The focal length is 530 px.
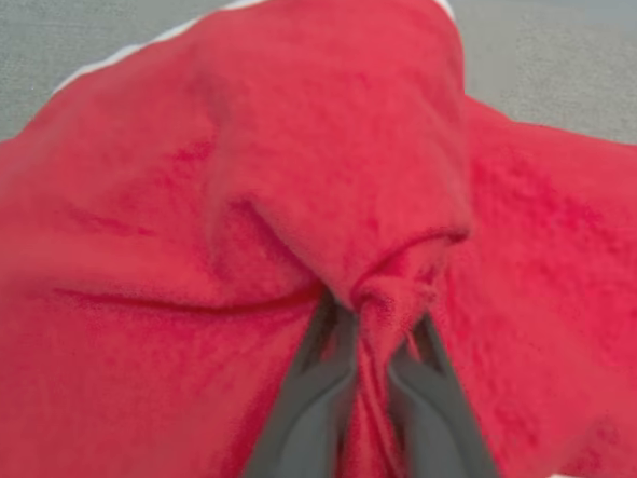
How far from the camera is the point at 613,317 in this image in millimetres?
156

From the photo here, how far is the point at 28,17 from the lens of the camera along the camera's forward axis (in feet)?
0.750

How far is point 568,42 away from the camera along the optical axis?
0.870ft

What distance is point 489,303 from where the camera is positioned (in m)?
0.147

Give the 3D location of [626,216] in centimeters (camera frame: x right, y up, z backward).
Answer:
(10.7, 0.8, -17.2)

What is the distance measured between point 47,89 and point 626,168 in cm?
21.9

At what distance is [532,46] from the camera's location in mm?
259

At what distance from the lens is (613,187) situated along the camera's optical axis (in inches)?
7.07

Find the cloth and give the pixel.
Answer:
(119,294)

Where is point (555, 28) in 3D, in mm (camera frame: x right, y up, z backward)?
(126, 112, -272)

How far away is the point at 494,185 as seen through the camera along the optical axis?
0.173 metres

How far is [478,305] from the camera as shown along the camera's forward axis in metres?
0.146
